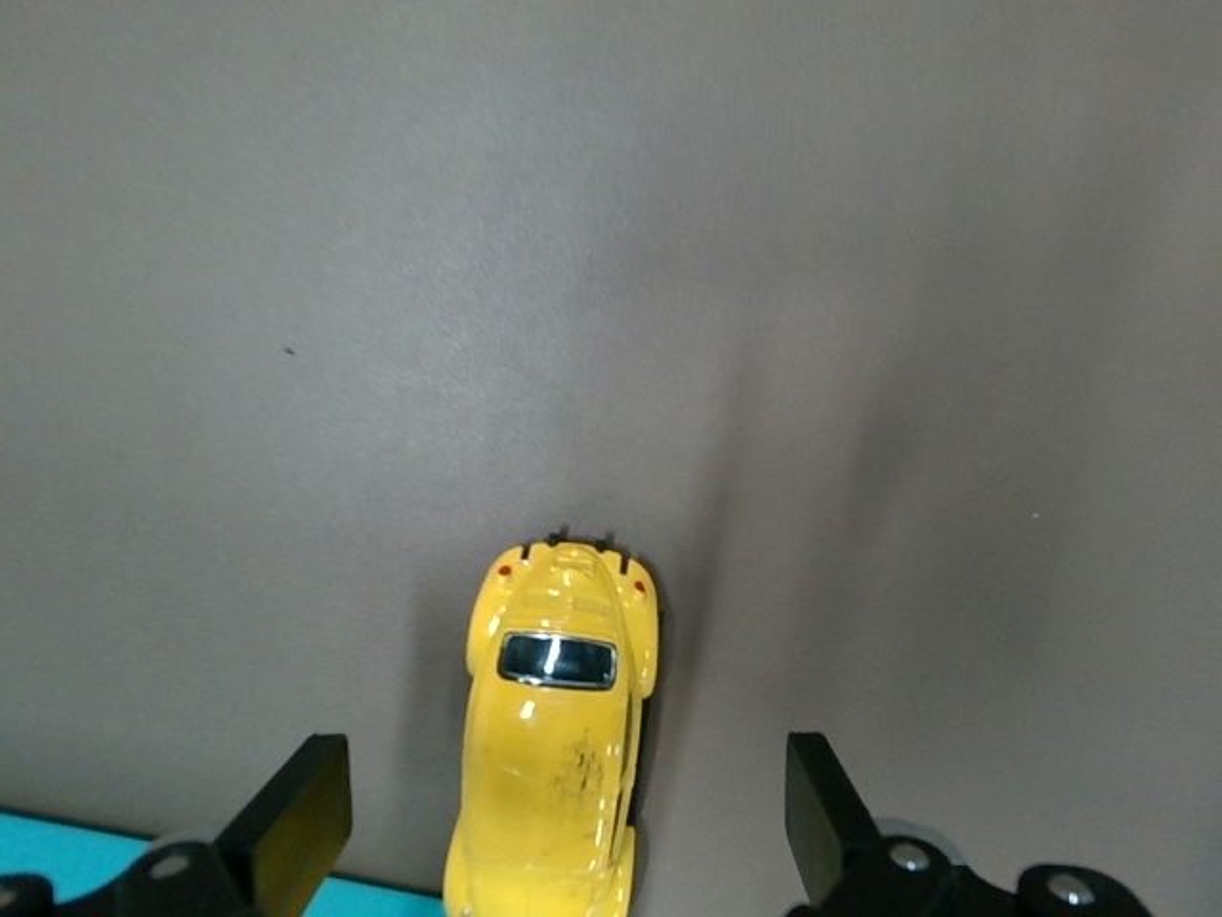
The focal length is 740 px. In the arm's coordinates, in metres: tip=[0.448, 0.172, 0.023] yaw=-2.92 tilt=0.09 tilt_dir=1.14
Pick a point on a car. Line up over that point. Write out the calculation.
Car: at (554, 746)
Spot straight below the gripper: (570, 746)
Gap right in the picture ~ -0.004 m
Gap up in the picture ~ 0.002 m
Picture right, in the arm's axes = (cos(yaw), sin(yaw)) = (cos(-2.92), sin(-2.92)) = (-0.976, -0.220)
Picture up, in the arm's axes = (-sin(yaw), cos(yaw)) = (0.220, -0.976)
Move = gap right * picture right + gap up * picture up = -0.004 * (-0.976, -0.220) + 0.002 * (0.220, -0.976) = (0.004, -0.001) m
Goal = tip + move = (0.448, 0.172) + (0.004, -0.001) = (0.452, 0.171) m
Length of the move = sqrt(0.004**2 + (-0.001)**2) = 0.004 m
Lined up already (within 0.02 m)? 0.004 < 0.02, so yes
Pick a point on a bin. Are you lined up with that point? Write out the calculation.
Bin: at (79, 864)
Spot straight below the gripper: (570, 746)
Gap right in the picture ~ -0.133 m
Gap up in the picture ~ -0.043 m
Picture right, in the arm's axes = (cos(yaw), sin(yaw)) = (cos(-2.92), sin(-2.92)) = (-0.976, -0.220)
Picture up, in the arm's axes = (-sin(yaw), cos(yaw)) = (0.220, -0.976)
Move = gap right * picture right + gap up * picture up = -0.133 * (-0.976, -0.220) + (-0.043) * (0.220, -0.976) = (0.120, 0.071) m
Goal = tip + move = (0.448, 0.172) + (0.120, 0.071) = (0.568, 0.243) m
Length of the move = sqrt(0.120**2 + 0.071**2) = 0.139 m
Lined up (within 0.02 m)? 0.139 >= 0.02, so no
